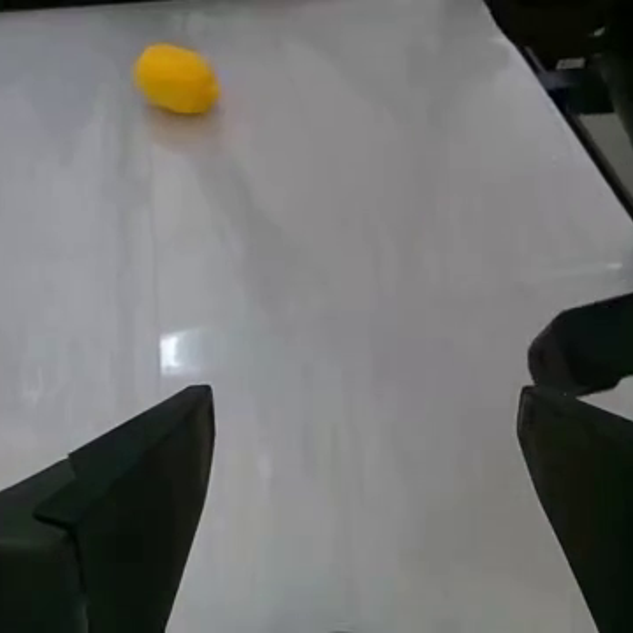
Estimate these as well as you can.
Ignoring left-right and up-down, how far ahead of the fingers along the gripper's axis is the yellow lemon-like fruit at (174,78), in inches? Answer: About 15.5in.
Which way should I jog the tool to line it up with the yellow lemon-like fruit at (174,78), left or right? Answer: Should be left.
